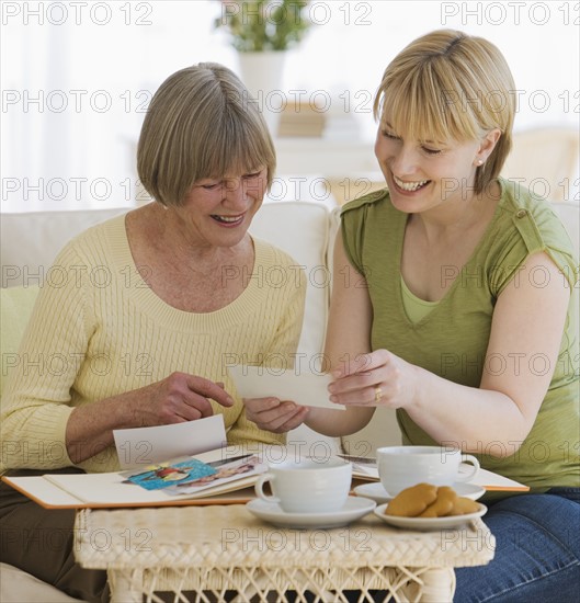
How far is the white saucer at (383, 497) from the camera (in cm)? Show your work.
Edges: (353, 493), (484, 493)
Actual span ≈ 14.0 cm
Span in pixels = 484 − 353 = 131 px
Focal length ≈ 2350 px
Distance = focal length × actual span ÷ span in pixels = 2350 × 14.0 ÷ 131 = 251.1 cm
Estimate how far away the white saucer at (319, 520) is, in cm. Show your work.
Edges: (247, 509), (375, 505)
Actual span ≈ 13.2 cm
Span in pixels = √((375 − 247)² + (509 − 505)²) = 128 px
Distance = focal length × actual span ÷ span in pixels = 2350 × 13.2 ÷ 128 = 242.3 cm
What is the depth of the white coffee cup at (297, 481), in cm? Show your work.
Edges: (254, 487), (351, 483)
Actual span ≈ 9.9 cm
Span in pixels = √((351 − 254)² + (487 − 483)²) = 97 px
Distance = focal length × actual span ÷ span in pixels = 2350 × 9.9 ÷ 97 = 239.8 cm
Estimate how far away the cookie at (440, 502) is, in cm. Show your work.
Edges: (447, 486), (426, 517)
Actual span ≈ 3.9 cm
Span in pixels = √((447 − 426)² + (517 − 486)²) = 37 px
Distance = focal length × actual span ÷ span in pixels = 2350 × 3.9 ÷ 37 = 247.7 cm
